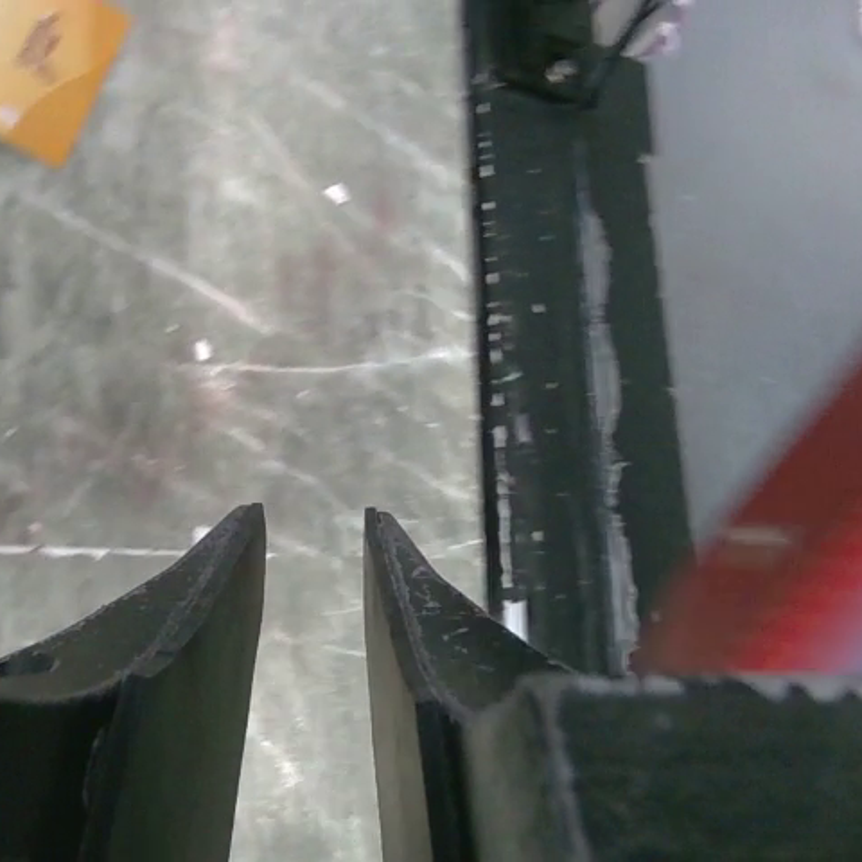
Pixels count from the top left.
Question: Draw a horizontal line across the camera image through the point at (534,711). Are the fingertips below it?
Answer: no

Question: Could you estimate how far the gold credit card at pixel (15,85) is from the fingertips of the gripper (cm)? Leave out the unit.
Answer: 26.3

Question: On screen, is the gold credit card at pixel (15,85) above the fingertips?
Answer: yes

